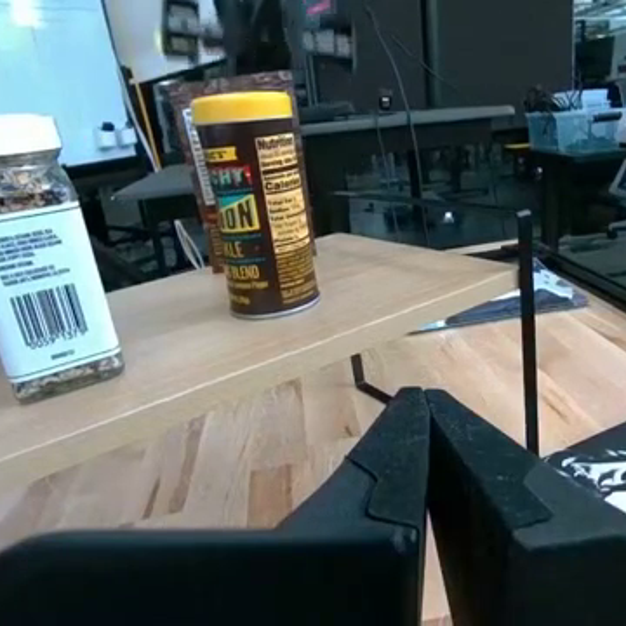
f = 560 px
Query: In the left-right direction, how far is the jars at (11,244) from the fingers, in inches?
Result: Left by 5.9 in
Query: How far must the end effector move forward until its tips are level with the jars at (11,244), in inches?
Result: 4.6 in
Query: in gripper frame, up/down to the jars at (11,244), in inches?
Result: Up by 0.2 in
